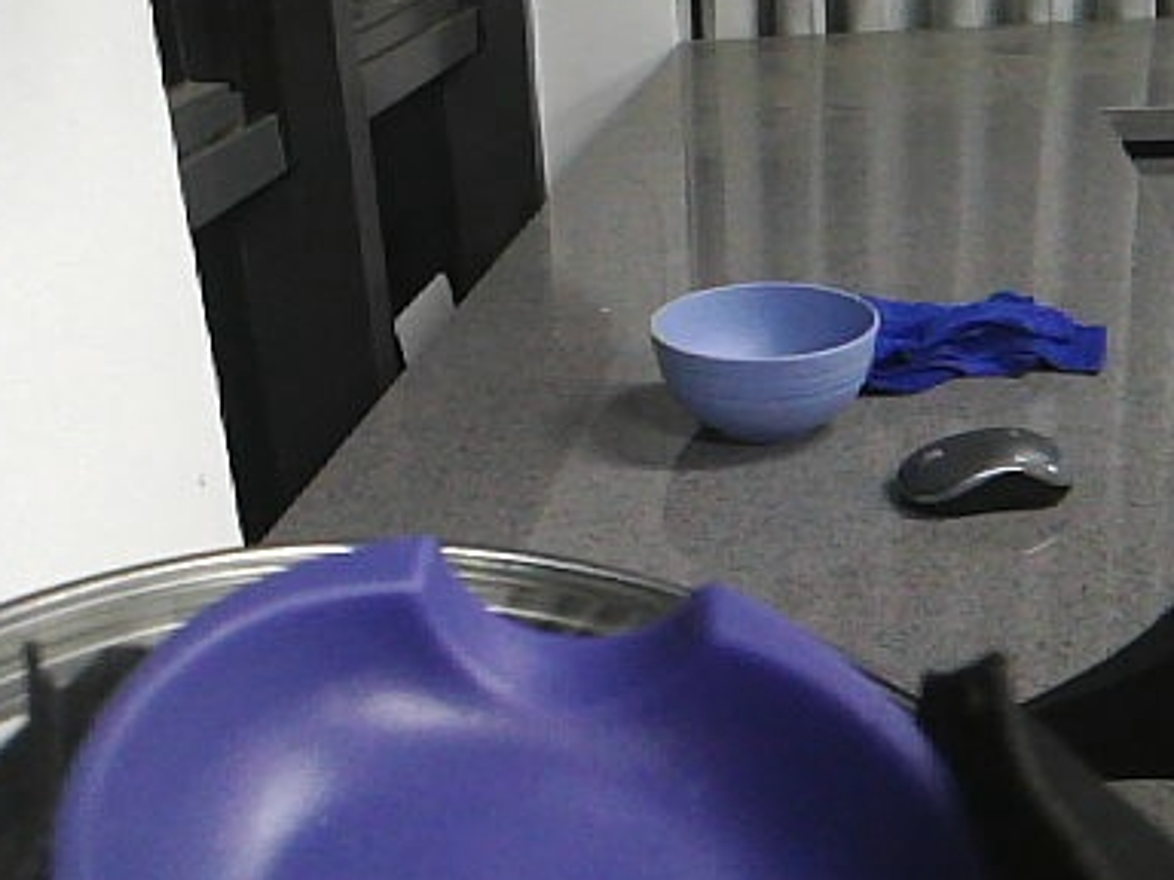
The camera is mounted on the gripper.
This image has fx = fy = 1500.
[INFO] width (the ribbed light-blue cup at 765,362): 129 mm.
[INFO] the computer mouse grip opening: 45 mm.
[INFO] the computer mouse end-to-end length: 91 mm.
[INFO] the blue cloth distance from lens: 1030 mm.
